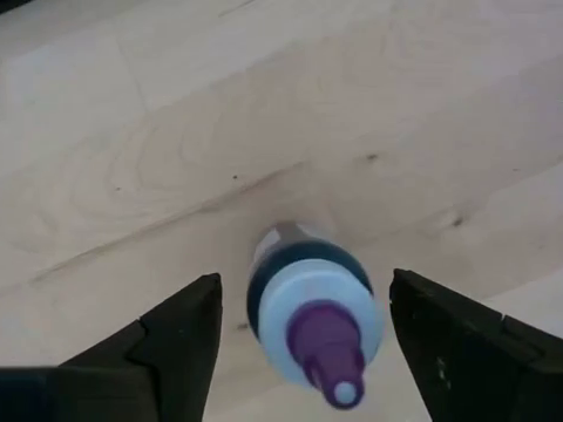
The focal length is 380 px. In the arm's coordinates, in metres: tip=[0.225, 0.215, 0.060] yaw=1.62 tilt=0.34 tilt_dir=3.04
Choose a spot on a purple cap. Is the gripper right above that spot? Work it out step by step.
Purple cap: at (324, 328)
Going straight down, the gripper lands at: (303, 280)
Error right in the image ~ 0.000 m
Error up in the image ~ -0.004 m
Image right, in the arm's axes = (cos(yaw), sin(yaw)) = (cos(1.62), sin(1.62)) = (-0.049, 0.999)
Image up, in the arm's axes = (-sin(yaw), cos(yaw)) = (-0.999, -0.049)
Move = error right * image right + error up * image up = 0.000 * (-0.049, 0.999) + (-0.004) * (-0.999, -0.049) = (0.004, 0.000) m
New position = tip + move = (0.225, 0.215) + (0.004, 0.000) = (0.229, 0.215) m
Length of the move = sqrt(0.004**2 + 0.000**2) = 0.004 m
Lined up (within 0.02 m)? 0.004 < 0.02, so yes
